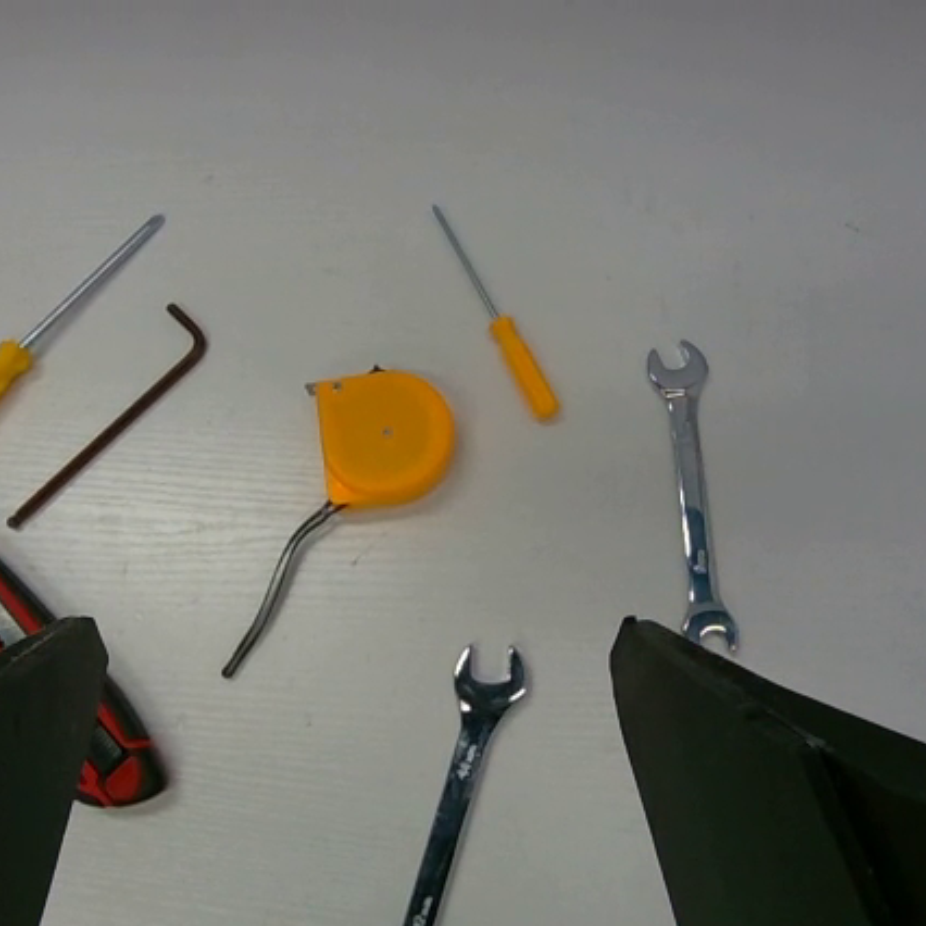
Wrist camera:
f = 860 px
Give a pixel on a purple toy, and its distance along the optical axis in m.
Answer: no purple toy in this image
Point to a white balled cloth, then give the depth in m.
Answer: can't see any white balled cloth
